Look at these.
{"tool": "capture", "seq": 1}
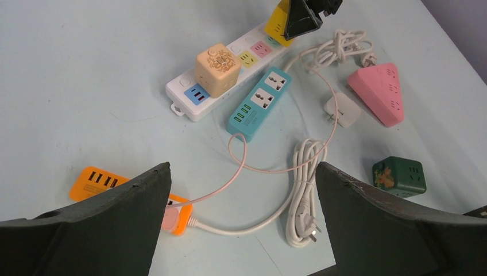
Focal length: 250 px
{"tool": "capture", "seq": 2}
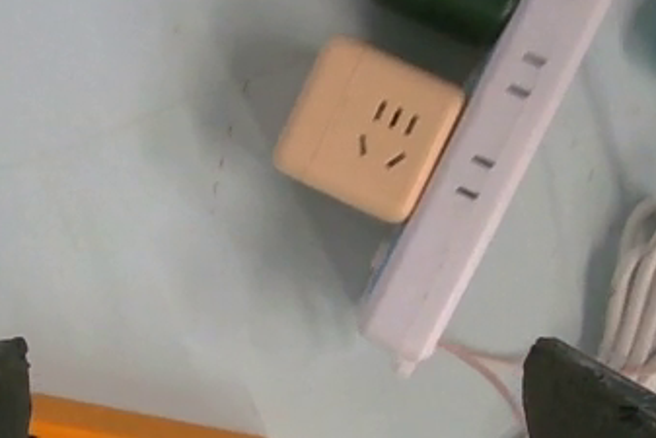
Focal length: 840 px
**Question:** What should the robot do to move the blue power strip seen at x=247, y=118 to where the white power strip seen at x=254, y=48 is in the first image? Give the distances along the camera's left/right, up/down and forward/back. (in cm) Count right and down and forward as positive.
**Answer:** 1.4, -14.3, 6.9

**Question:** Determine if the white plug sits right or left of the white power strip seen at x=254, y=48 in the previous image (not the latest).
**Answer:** right

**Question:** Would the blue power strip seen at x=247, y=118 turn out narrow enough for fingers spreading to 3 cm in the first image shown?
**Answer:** No

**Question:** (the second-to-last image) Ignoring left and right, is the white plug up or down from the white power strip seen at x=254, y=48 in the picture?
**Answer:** down

